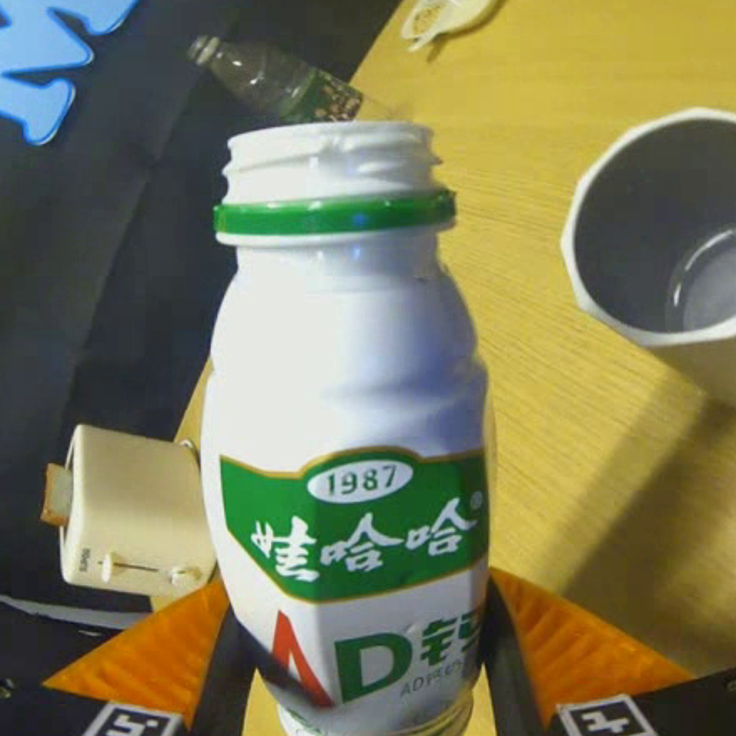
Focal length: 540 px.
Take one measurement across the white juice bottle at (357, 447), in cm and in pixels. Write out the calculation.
Real size ≈ 5.0 cm
Edge pixels: (199, 451), (485, 445)
Apparent size = √((485 − 199)² + (451 − 445)²) = 286 px
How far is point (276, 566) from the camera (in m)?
0.087
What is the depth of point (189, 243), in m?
0.744
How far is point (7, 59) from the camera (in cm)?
51.1
